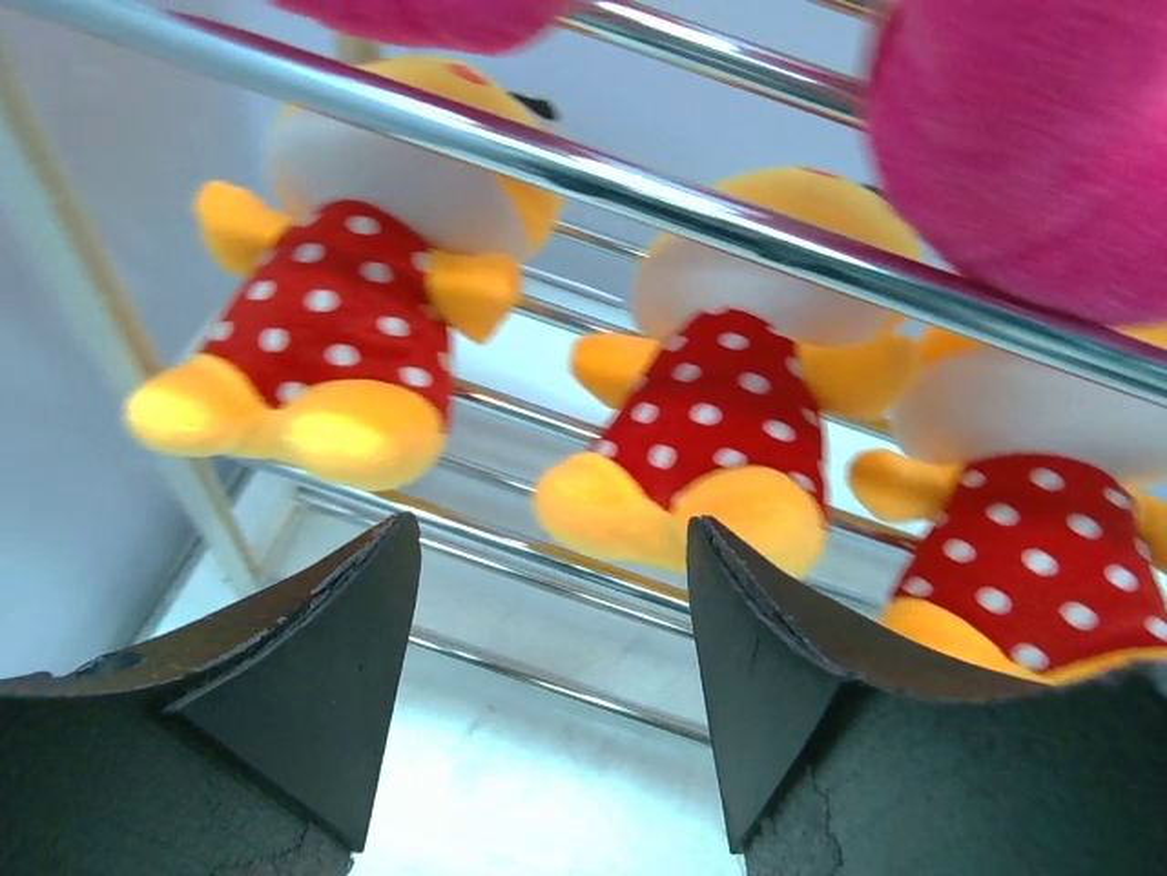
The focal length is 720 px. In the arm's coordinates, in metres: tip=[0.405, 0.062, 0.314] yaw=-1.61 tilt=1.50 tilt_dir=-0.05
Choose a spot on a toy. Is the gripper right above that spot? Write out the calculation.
Toy: at (391, 247)
Spot straight below the gripper: (466, 785)
Offset right in the picture ≈ -0.055 m
Offset up in the picture ≈ 0.122 m
Picture right, in the arm's axes = (cos(yaw), sin(yaw)) = (cos(-1.61), sin(-1.61)) = (-0.039, -0.999)
Picture up, in the arm's axes = (-sin(yaw), cos(yaw)) = (0.999, -0.039)
Move = offset right × picture right + offset up × picture up = -0.055 × (-0.039, -0.999) + 0.122 × (0.999, -0.039) = (0.124, 0.050) m
Goal = tip + move = (0.405, 0.062) + (0.124, 0.050) = (0.529, 0.112) m
Distance to move = √(0.124² + 0.050²) = 0.134 m
Lined up (within 0.02 m)? 0.134 ≥ 0.02, so no
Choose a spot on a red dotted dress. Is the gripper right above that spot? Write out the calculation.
Red dotted dress: at (1034, 555)
Spot straight below the gripper: (466, 785)
Offset right in the picture ≈ 0.169 m
Offset up in the picture ≈ 0.038 m
Picture right, in the arm's axes = (cos(yaw), sin(yaw)) = (cos(-1.61), sin(-1.61)) = (-0.039, -0.999)
Picture up, in the arm's axes = (-sin(yaw), cos(yaw)) = (0.999, -0.039)
Move = offset right × picture right + offset up × picture up = 0.169 × (-0.039, -0.999) + 0.038 × (0.999, -0.039) = (0.031, -0.170) m
Goal = tip + move = (0.405, 0.062) + (0.031, -0.170) = (0.436, -0.108) m
Distance to move = √(0.031² + (-0.170)²) = 0.173 m
Lined up (within 0.02 m)? 0.173 ≥ 0.02, so no
